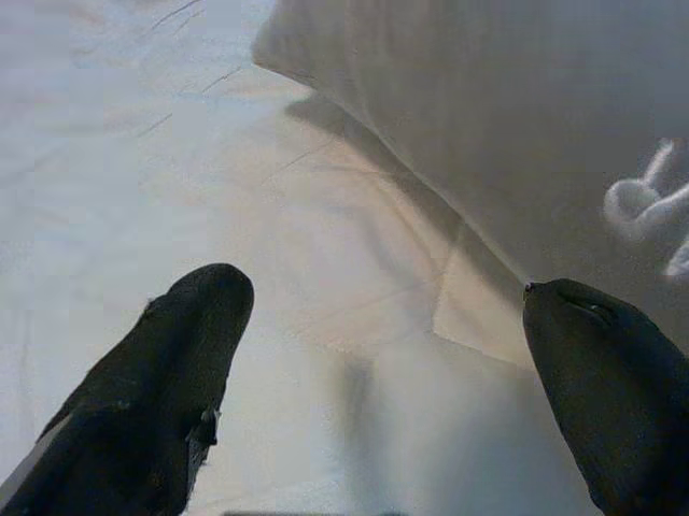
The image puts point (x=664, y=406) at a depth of 6.2 cm.
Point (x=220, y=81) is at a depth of 36.4 cm.
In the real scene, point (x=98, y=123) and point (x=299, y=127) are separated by 19.2 cm, point to point.
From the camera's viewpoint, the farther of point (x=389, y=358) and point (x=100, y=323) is point (x=100, y=323).
